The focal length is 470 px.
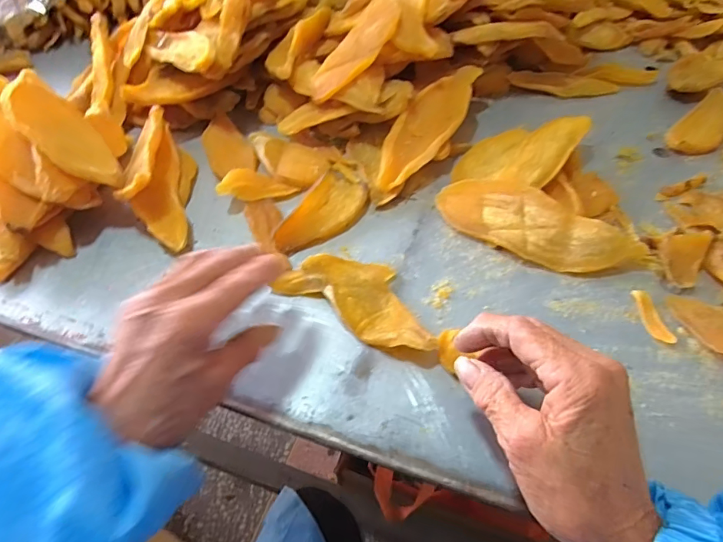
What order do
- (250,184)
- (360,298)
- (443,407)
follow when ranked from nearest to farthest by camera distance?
(443,407) → (360,298) → (250,184)

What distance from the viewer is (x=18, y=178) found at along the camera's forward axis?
14.61 inches

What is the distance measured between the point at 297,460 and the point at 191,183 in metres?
0.748

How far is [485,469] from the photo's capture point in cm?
27.7

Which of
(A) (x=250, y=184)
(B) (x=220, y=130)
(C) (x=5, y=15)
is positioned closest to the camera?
(A) (x=250, y=184)

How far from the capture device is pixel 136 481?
0.219 meters

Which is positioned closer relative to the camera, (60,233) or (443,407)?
(443,407)

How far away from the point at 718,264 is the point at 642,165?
0.421 feet

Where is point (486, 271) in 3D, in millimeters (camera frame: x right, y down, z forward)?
(98, 1, 370)

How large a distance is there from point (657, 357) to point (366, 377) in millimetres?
199

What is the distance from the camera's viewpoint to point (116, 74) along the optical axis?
1.615 ft

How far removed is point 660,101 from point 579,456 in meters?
0.464

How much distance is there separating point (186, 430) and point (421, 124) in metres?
0.331

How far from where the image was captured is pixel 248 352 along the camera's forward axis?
0.908 ft

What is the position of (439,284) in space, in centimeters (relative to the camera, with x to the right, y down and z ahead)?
(6.0, 1.0, 36.1)

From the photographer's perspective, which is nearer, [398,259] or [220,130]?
[398,259]

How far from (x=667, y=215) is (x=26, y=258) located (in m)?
0.535

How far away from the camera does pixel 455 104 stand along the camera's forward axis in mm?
455

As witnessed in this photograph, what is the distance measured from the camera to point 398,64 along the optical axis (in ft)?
1.525

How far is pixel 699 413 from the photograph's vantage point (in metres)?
0.294

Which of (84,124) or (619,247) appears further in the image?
(84,124)

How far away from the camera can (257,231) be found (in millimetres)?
395

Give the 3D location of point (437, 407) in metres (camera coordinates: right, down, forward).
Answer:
(0.049, 0.087, 0.301)
